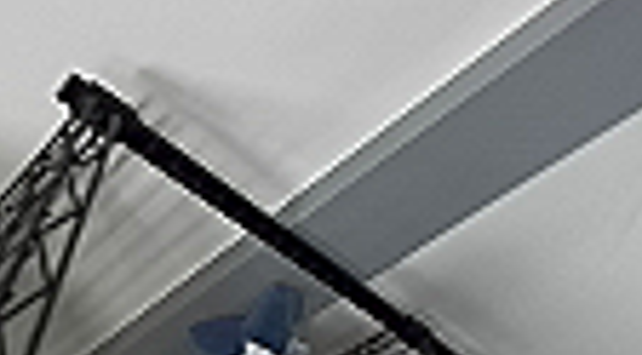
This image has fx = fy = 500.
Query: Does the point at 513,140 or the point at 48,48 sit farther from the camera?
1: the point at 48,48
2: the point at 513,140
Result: 2
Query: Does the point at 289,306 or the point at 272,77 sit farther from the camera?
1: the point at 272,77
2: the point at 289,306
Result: 2
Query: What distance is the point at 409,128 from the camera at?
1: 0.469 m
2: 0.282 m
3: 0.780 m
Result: 1
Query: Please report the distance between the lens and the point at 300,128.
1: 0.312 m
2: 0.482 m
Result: 2
